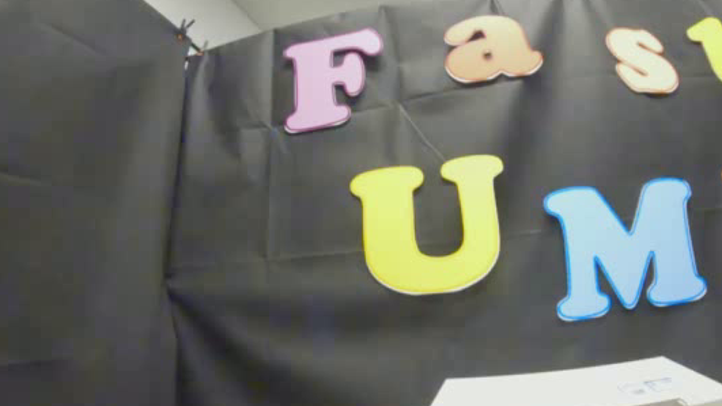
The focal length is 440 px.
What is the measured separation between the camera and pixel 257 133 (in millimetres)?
1192

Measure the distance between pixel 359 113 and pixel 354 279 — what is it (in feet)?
1.64

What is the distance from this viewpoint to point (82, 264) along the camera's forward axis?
79.4 centimetres

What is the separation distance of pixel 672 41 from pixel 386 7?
2.998 feet

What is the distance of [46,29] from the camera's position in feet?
2.63

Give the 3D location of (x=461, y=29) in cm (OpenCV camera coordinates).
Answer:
(29.4, -59.0, 117.1)

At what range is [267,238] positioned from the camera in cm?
104.4

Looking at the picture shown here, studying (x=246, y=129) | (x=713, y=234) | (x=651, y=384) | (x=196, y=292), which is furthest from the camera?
(x=246, y=129)

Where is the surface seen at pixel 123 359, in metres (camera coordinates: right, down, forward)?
(-0.535, 0.382, 0.807)

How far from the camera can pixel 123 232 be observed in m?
0.93

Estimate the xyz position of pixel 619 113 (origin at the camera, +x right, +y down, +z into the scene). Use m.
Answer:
(0.646, -0.274, 0.939)

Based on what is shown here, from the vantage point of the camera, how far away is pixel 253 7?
112.51 inches

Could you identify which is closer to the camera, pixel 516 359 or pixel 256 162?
pixel 516 359

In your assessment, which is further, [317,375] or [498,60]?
[498,60]

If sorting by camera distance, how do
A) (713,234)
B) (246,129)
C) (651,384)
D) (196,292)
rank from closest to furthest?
1. (651,384)
2. (713,234)
3. (196,292)
4. (246,129)

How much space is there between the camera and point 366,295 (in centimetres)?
93.8

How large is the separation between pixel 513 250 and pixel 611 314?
0.28 meters

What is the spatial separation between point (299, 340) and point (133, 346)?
0.40 m

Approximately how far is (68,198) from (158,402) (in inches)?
22.84

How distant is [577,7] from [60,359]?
66.57 inches

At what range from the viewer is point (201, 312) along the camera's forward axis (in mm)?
1008

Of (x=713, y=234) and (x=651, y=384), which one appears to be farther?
(x=713, y=234)

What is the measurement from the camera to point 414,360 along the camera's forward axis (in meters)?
0.87
